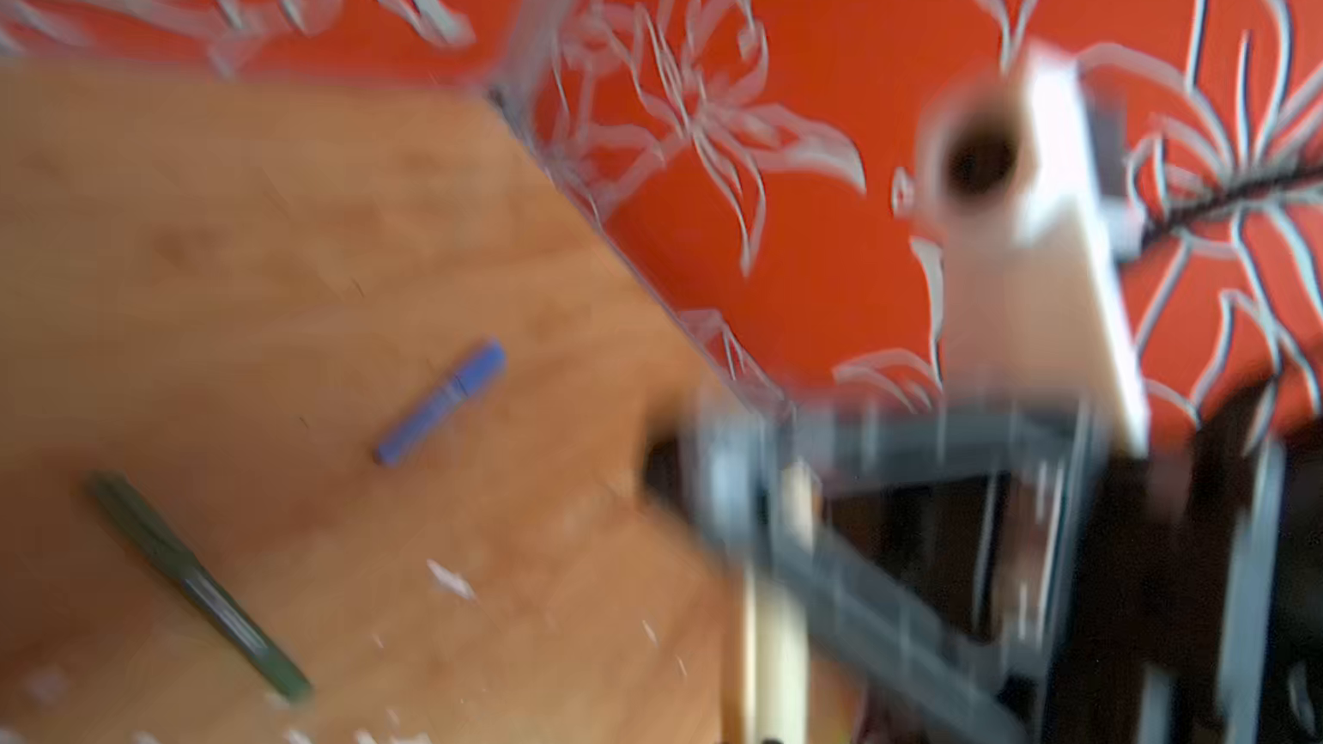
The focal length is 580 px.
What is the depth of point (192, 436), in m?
0.311
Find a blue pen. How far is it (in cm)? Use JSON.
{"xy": [480, 367], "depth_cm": 45.1}
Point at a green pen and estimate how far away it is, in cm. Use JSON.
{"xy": [113, 492], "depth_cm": 27.4}
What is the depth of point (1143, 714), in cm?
9.7
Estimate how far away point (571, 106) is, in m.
0.710
